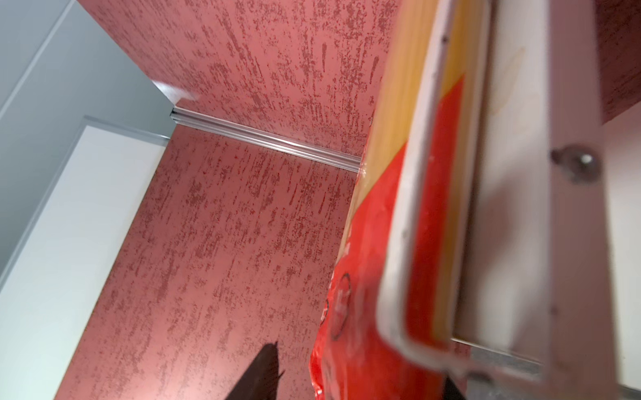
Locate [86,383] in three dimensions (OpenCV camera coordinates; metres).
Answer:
(-0.561, 0.413, 0.694)

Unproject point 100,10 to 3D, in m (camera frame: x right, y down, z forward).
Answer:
(-0.405, -0.328, 0.539)

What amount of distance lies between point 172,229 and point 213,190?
5.78 inches

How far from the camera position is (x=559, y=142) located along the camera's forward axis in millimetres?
49

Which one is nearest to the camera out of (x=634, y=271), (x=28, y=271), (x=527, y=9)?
(x=527, y=9)

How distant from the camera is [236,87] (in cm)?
64.3

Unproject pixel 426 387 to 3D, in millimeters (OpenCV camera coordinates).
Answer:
(24, 39, 58)

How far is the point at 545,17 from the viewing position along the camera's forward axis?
5.9cm

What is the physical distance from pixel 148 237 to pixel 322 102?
59.1 cm

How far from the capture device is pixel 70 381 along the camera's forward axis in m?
0.696

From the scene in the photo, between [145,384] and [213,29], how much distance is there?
0.758 m

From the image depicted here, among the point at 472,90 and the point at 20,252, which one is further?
the point at 20,252

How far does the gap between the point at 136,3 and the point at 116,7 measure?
0.188ft

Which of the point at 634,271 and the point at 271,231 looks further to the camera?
the point at 271,231

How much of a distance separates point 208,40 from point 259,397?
58.3cm

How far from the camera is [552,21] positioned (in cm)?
5.8

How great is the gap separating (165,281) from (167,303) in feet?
0.178

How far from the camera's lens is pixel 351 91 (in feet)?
1.749

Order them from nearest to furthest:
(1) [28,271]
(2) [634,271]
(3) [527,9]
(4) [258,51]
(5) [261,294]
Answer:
(3) [527,9]
(2) [634,271]
(4) [258,51]
(5) [261,294]
(1) [28,271]

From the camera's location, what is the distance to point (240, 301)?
28.75 inches

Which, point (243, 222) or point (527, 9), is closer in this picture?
point (527, 9)

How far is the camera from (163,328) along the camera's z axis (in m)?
0.719

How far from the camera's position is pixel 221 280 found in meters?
0.746
